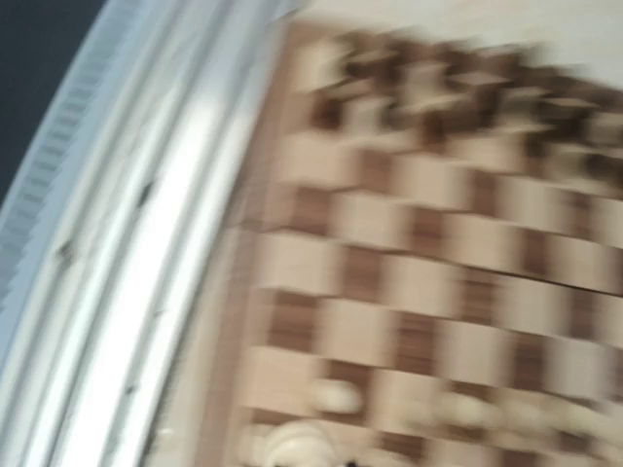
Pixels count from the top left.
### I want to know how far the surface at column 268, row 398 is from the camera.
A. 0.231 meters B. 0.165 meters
A.

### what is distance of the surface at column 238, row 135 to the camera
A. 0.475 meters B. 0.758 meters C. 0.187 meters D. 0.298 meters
D.

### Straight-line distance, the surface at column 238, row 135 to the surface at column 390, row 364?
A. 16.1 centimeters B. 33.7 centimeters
A.

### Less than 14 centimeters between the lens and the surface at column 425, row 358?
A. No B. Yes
A.

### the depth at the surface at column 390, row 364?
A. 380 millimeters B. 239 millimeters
B.

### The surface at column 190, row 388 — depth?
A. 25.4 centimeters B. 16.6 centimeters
A.

